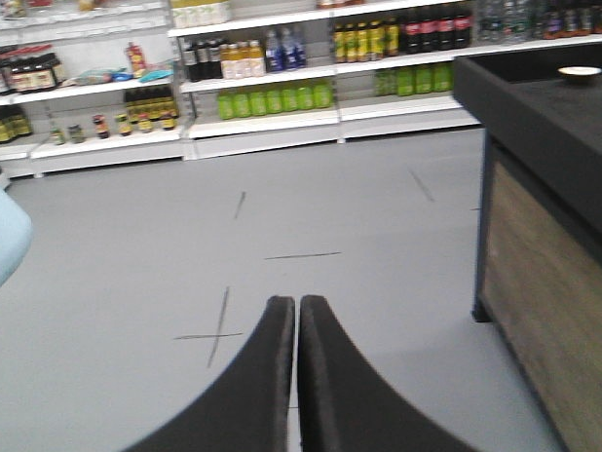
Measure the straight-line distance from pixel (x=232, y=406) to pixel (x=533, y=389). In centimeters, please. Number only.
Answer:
120.9
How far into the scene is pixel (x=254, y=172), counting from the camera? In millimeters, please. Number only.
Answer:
2648
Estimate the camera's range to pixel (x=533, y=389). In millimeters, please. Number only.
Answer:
1105
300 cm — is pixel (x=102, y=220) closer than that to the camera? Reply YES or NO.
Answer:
YES
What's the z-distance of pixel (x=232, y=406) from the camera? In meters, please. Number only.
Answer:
0.072
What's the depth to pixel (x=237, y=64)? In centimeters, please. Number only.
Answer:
275.2
